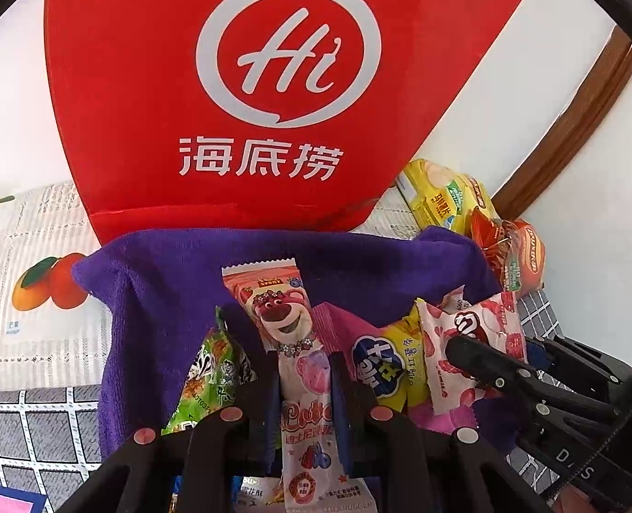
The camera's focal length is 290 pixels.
From the viewpoint of this photo, the surface at (252, 415) is 73 millimetres away.
Of the surface at (389, 275) and the surface at (342, 446), the one with the larger depth is the surface at (389, 275).
Between the surface at (246, 139) and the surface at (173, 321), the one that lies farther from the camera is the surface at (173, 321).
